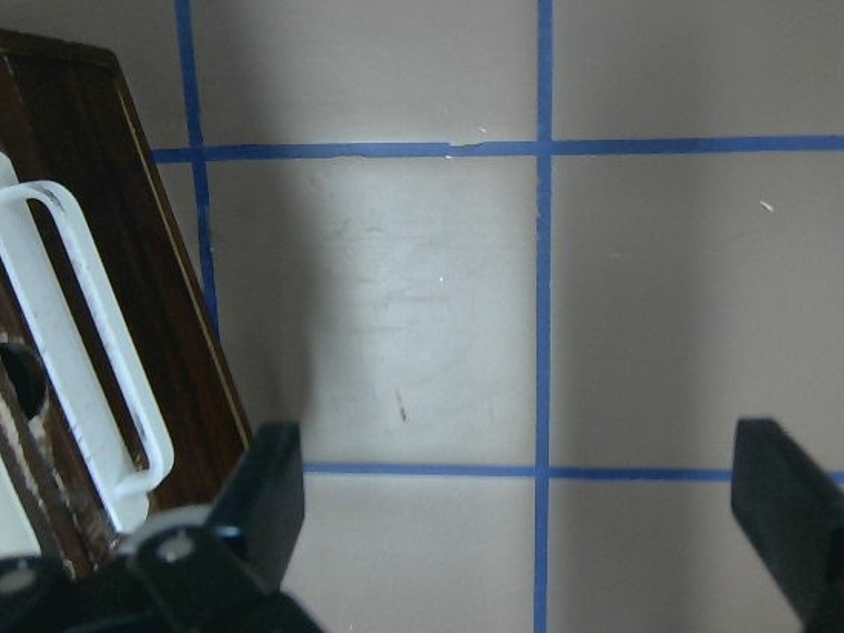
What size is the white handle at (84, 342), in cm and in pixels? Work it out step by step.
Physical size ≈ 16.4 cm
Endpoints: (19, 183), (146, 493)
Size in pixels = √((146 - 19)² + (493 - 183)²) = 335 px
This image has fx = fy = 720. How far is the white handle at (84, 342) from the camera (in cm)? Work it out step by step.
Distance from the camera = focal length × physical size / size in pixels = 720 × 16.4 / 335 = 35.2 cm
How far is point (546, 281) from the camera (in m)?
0.494
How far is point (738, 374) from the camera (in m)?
0.499
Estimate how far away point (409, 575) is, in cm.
55.1
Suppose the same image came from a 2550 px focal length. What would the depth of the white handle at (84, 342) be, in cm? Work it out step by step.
Distance from the camera = focal length × physical size / size in pixels = 2550 × 16.4 / 335 = 124.8 cm
